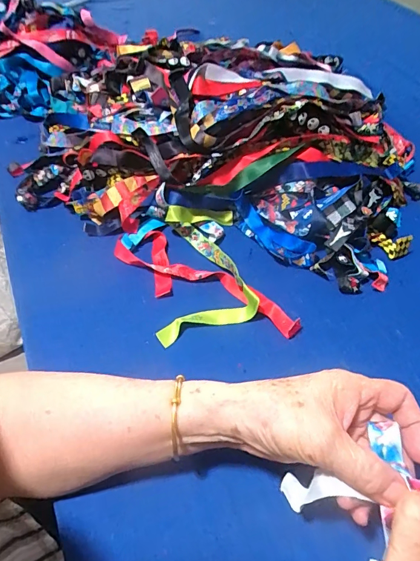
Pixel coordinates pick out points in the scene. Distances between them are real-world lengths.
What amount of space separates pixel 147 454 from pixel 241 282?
19.9 centimetres

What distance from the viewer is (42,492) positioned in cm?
31.8

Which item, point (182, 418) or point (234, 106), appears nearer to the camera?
point (182, 418)

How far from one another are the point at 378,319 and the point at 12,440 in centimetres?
37.3

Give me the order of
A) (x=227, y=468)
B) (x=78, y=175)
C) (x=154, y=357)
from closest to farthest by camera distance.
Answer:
1. (x=227, y=468)
2. (x=154, y=357)
3. (x=78, y=175)

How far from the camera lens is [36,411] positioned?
0.306m

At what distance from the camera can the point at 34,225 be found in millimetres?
538

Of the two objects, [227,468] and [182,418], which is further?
[227,468]

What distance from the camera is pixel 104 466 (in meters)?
0.307

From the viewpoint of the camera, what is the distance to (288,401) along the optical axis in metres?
0.265

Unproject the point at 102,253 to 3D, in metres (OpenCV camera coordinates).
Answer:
(-0.136, -0.034, 0.491)

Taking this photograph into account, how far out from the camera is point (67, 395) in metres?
0.309

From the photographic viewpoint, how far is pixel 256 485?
1.100ft

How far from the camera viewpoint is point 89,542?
31.6 cm

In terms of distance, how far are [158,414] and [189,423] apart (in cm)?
2.5

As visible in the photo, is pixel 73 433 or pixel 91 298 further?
pixel 91 298

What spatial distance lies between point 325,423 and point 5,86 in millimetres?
714

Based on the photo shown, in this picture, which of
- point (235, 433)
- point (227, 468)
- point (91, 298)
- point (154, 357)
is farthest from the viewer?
point (91, 298)

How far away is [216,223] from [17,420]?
1.065 feet

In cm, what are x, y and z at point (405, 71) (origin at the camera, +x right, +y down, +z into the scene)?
(39.0, -41.6, 77.2)

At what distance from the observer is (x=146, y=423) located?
29.4 centimetres

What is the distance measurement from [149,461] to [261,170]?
0.344 meters

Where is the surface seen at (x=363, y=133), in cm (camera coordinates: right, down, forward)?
(20.7, -19.8, 52.4)
